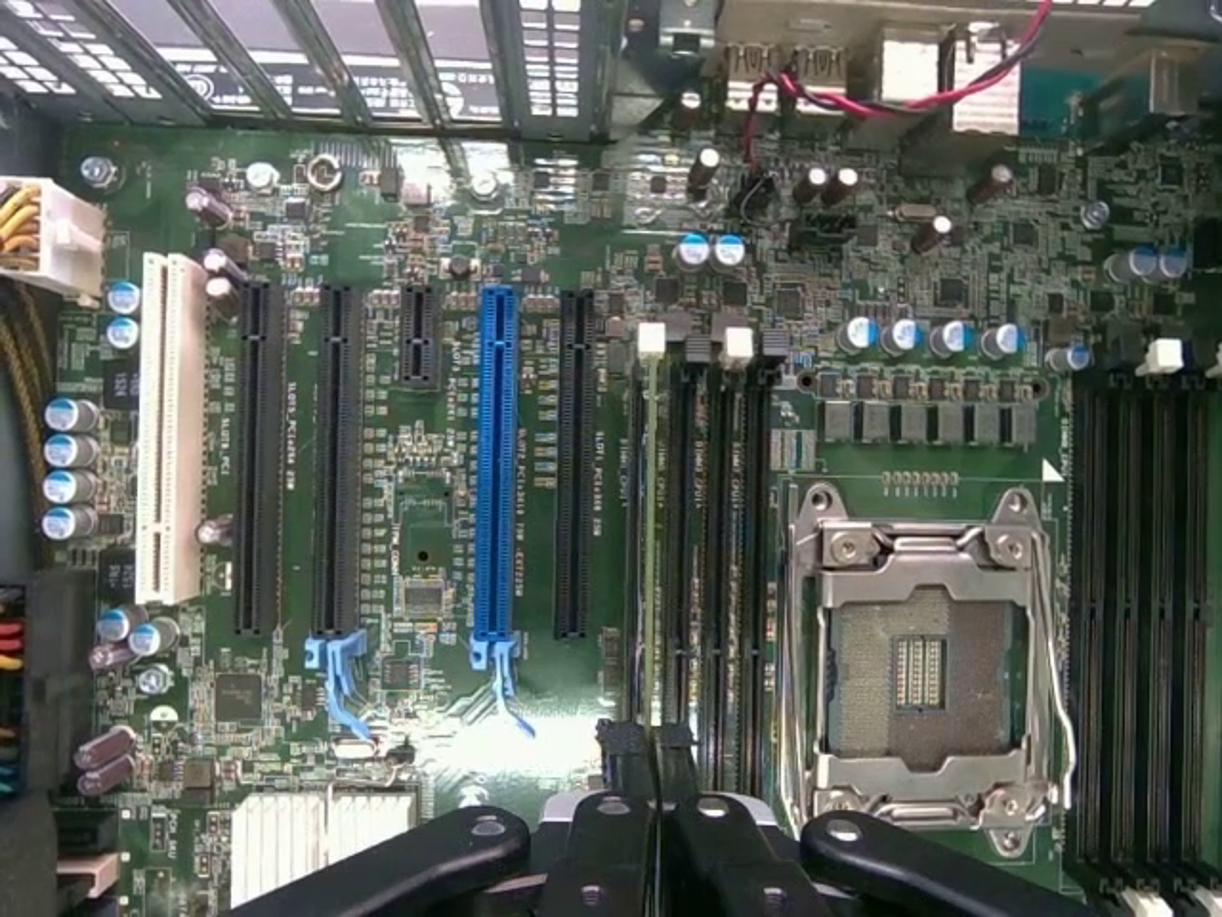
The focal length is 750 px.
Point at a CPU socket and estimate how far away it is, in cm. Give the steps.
Location: (927, 660)
Edges: (924, 827), (933, 522)
Size in the image = √((933 - 924)² + (827 - 522)²) = 305 px
Real size ≈ 8.3 cm
Depth = focal length × real size / size in the image = 750 × 8.3 / 305 = 20.4 cm
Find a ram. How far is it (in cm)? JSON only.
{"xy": [652, 535], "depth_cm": 20.0}
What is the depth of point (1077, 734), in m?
0.207
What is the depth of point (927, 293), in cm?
20.8
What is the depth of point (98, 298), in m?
0.193
